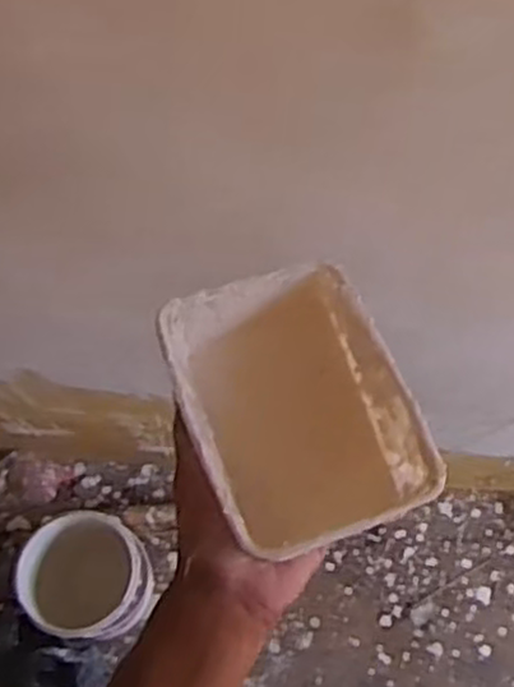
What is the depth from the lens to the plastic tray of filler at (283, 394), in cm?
51.5
